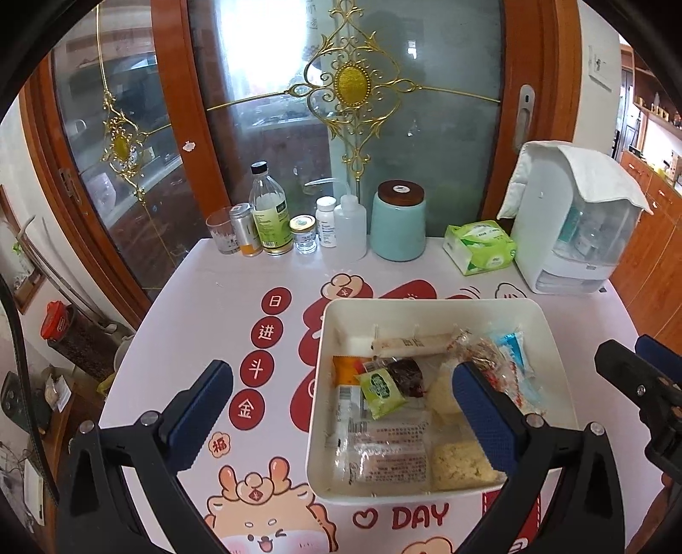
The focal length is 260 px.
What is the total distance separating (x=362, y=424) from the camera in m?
0.262

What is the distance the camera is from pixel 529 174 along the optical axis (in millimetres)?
370

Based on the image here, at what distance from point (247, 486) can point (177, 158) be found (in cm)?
70.8

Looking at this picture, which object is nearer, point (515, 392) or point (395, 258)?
point (515, 392)

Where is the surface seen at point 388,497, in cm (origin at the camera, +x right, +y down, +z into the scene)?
(4.6, 19.5, 18.4)

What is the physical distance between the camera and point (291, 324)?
1.402 ft

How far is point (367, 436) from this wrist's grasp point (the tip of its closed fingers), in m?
0.174

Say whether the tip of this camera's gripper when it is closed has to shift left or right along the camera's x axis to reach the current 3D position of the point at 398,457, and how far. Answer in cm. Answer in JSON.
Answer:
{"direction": "right", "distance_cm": 6.3}

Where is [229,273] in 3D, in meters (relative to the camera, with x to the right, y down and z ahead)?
(-0.235, -0.033, 0.527)

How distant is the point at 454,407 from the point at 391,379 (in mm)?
86

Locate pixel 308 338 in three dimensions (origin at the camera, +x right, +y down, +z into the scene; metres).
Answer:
(-0.048, 0.077, 0.406)

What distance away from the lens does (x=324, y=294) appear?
0.469m

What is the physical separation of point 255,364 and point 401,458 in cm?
25.2

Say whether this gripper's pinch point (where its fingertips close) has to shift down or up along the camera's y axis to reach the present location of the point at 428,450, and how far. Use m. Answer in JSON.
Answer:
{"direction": "down", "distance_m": 0.141}

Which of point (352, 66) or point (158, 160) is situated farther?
point (158, 160)

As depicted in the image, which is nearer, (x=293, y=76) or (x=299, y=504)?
(x=299, y=504)

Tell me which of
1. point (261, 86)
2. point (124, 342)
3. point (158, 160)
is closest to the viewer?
point (261, 86)

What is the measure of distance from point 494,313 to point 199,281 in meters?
0.567

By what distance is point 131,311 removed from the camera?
3.217 ft

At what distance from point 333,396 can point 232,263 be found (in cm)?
38.0

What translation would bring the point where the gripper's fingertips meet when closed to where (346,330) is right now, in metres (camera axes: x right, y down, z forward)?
(0.011, 0.026, 0.252)

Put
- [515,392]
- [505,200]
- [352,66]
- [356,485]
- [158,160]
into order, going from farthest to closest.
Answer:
[158,160] → [505,200] → [352,66] → [515,392] → [356,485]

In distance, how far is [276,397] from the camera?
1.119 ft

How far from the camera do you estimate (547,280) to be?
1.288 ft

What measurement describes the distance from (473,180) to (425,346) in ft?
1.307

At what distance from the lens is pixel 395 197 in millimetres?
434

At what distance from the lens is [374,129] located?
436 mm
